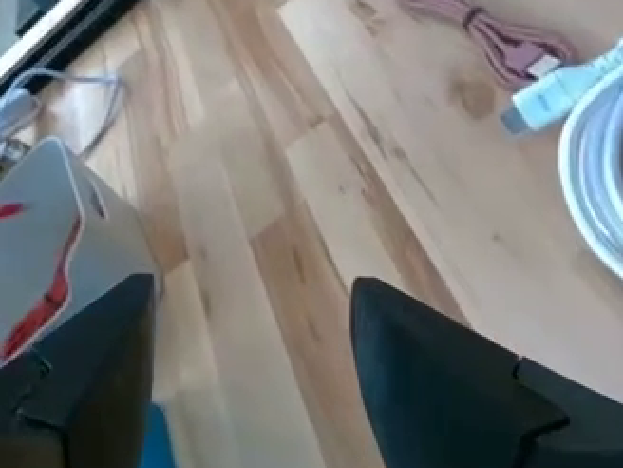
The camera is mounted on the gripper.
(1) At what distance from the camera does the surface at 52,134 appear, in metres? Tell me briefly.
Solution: In camera coordinates, the surface at 52,134 has a depth of 0.619 metres.
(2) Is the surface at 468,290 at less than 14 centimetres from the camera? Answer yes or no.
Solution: no
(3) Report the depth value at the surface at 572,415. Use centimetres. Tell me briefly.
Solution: From the viewpoint of this photo, the surface at 572,415 is 6.7 centimetres away.
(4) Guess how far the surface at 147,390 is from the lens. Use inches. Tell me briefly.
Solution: From where the picture was taken, the surface at 147,390 is about 3.6 inches away.
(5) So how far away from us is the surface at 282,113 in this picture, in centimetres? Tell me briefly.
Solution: The depth of the surface at 282,113 is 43.3 centimetres.
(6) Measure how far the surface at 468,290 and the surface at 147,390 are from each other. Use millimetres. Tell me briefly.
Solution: As the crow flies, the surface at 468,290 to the surface at 147,390 is 231 millimetres.
